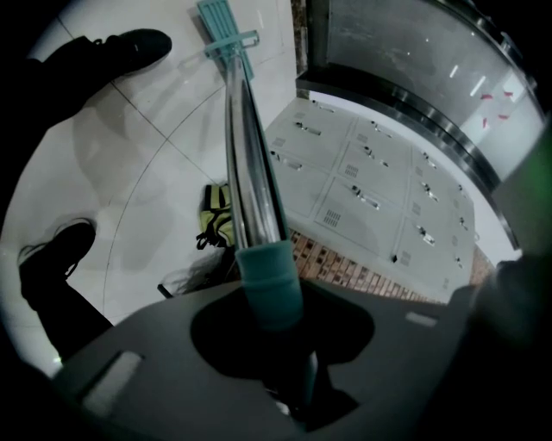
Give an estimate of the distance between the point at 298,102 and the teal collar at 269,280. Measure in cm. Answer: roughly 117.0 cm
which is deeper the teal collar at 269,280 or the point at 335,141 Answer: the point at 335,141
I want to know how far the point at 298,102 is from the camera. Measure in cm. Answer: roughly 77.2 cm
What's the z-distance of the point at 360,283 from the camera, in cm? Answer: roughly 81.5 cm
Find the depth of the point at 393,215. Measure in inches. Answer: roughly 20.6 in
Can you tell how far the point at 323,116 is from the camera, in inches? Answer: roughly 28.0 in
